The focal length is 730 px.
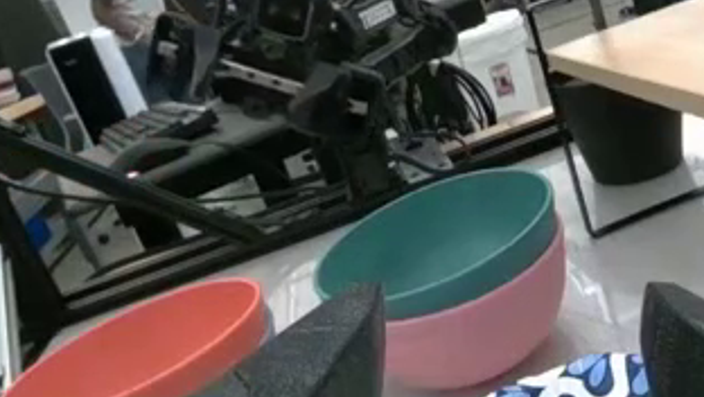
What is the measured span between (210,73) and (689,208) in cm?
38.1

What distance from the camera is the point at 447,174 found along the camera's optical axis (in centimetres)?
76.9

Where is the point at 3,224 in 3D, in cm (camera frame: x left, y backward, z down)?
(33.9, -76.4, 2.5)

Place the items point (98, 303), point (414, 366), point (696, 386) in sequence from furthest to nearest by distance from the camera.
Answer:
point (98, 303) > point (414, 366) > point (696, 386)

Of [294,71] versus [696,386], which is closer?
[696,386]

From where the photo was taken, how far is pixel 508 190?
0.479 metres

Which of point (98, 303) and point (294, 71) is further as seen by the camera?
point (98, 303)

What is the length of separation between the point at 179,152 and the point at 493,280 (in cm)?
89.3

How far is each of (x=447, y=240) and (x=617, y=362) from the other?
0.204 m

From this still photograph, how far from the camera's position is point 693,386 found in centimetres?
8.2

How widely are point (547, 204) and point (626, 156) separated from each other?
236 mm

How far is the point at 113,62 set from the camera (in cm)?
176.9

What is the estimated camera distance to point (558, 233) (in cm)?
39.9

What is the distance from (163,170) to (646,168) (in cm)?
79.8

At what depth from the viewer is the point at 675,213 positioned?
1.673 ft

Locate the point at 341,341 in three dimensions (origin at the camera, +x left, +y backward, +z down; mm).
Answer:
(1, -83, 16)

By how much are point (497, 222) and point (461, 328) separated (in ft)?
0.424

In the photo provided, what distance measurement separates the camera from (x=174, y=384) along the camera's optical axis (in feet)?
1.237

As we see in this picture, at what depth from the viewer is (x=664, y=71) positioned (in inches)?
13.64

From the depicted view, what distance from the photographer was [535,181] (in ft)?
1.442

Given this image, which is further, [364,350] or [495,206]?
[495,206]

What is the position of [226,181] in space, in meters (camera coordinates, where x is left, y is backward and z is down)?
(0.186, -1.150, -0.026)

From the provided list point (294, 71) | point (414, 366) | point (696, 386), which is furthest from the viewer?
point (294, 71)
